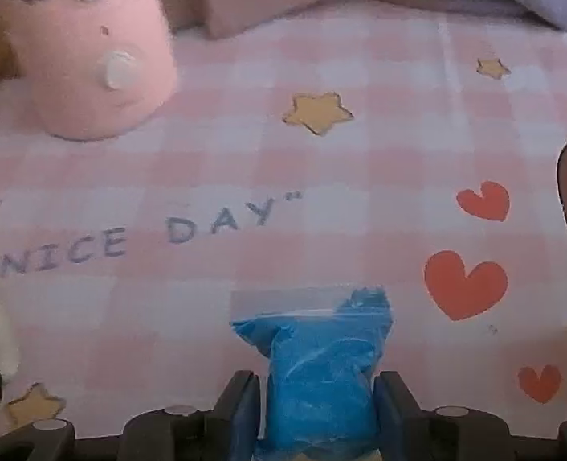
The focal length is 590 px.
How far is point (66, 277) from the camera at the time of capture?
0.831 ft

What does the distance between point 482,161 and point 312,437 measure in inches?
7.74

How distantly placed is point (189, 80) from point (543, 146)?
200mm

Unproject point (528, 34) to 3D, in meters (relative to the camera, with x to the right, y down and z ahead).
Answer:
(0.157, -0.128, 0.352)

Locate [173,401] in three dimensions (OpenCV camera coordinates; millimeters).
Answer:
(-40, 62, 211)

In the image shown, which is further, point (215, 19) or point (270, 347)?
point (215, 19)

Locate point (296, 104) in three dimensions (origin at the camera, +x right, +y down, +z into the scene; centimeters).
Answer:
(0.7, -6.7, 31.6)

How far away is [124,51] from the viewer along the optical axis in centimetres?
28.3

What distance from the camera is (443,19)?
0.365m

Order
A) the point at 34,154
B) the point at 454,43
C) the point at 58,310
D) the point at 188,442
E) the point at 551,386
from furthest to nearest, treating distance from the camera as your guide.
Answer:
1. the point at 454,43
2. the point at 34,154
3. the point at 58,310
4. the point at 551,386
5. the point at 188,442

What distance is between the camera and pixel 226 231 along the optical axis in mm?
263

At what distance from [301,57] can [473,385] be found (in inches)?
8.66

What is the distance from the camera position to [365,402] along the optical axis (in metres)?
0.125

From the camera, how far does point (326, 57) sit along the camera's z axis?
0.344 m

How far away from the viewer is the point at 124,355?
0.226 metres

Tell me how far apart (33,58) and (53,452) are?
248 mm

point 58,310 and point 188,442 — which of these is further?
point 58,310

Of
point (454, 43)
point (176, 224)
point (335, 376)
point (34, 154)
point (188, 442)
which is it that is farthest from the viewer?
point (454, 43)

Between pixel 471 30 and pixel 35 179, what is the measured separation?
275mm

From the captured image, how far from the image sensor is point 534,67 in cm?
32.6

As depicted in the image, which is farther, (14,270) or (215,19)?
(215,19)

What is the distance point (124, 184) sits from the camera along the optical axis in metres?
0.288

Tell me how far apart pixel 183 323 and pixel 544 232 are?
15.8 cm
